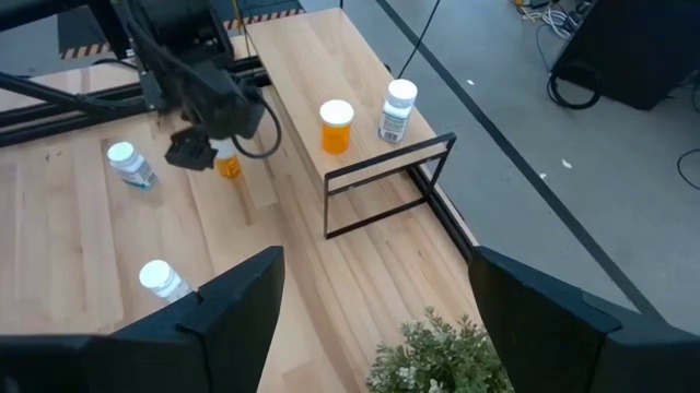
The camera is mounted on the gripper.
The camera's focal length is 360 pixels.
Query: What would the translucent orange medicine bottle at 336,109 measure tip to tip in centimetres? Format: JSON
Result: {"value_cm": 7.5}
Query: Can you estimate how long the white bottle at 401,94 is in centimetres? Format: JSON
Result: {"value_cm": 9.0}
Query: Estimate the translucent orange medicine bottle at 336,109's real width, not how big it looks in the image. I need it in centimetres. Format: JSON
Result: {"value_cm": 3.8}
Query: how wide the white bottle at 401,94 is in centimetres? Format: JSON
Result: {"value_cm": 3.7}
